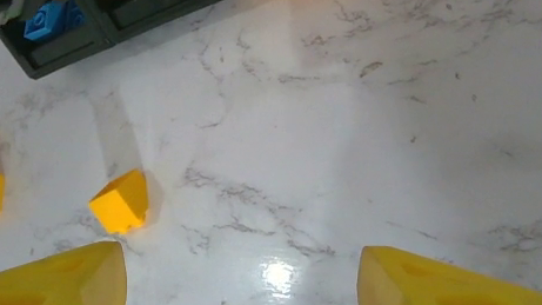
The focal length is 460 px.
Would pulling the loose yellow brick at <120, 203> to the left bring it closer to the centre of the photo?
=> no
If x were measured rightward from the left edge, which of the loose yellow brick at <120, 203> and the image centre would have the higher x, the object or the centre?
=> the centre
